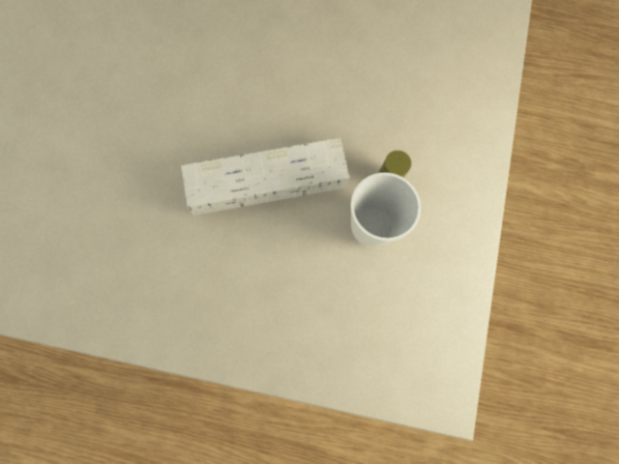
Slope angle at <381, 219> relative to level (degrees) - 0°
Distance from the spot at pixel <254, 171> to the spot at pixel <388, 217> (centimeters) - 21.4 centimeters
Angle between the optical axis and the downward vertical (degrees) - 13°
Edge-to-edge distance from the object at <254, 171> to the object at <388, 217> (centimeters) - 3.4 centimeters
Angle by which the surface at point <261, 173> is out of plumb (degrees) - 90°
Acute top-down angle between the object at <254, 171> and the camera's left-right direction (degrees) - 11°
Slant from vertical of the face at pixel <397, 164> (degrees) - 90°
